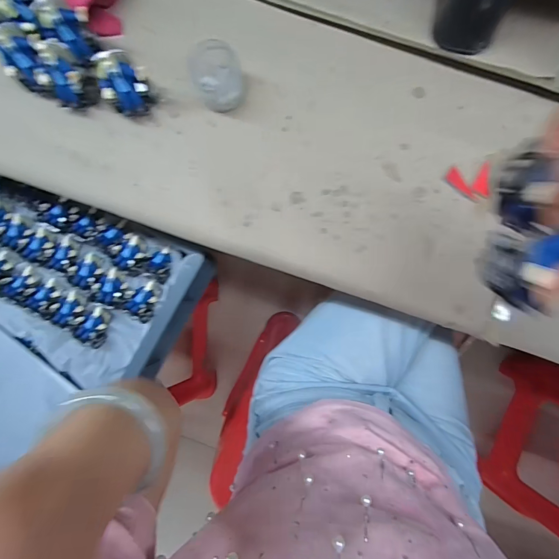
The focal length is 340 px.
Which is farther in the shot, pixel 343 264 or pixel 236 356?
pixel 236 356

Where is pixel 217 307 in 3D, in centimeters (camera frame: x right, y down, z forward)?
(-21.1, 9.6, 114.8)

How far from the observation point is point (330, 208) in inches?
14.63

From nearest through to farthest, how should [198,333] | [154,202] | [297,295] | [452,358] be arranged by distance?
1. [154,202]
2. [452,358]
3. [198,333]
4. [297,295]

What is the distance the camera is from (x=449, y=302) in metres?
0.358

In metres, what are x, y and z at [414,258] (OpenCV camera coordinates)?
(0.145, -0.023, 0.363)

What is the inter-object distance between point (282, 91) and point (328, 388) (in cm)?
37.9

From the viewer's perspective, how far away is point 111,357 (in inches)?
22.40

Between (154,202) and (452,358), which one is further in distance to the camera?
(452,358)

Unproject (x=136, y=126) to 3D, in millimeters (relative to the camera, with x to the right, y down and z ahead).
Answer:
(-166, -178, 394)

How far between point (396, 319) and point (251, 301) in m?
0.745

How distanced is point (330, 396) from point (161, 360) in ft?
1.023

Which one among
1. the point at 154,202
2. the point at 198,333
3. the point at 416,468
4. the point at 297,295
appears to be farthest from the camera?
the point at 297,295

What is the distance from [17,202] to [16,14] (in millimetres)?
298

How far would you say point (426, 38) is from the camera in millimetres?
356

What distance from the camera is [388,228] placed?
14.40 inches

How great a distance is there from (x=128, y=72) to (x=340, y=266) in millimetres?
301

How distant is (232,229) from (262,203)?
0.148ft

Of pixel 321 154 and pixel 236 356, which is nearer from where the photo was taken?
pixel 321 154

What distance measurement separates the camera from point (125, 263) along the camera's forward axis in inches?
21.77

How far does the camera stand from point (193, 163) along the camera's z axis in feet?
1.270

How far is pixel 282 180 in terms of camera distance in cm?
37.8

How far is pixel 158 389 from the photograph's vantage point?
27.8cm
